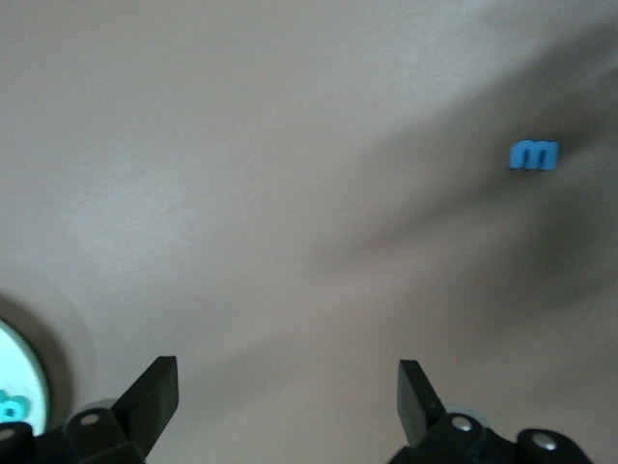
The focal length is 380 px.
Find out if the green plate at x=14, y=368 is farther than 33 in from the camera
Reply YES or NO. NO
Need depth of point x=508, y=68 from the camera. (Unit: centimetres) about 31.7 cm
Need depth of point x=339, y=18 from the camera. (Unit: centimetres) about 31.0 cm
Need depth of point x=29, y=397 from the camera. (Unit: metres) about 0.364 m
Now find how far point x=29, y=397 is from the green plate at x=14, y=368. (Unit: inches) about 1.3 in
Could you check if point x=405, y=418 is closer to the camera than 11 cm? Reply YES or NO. NO
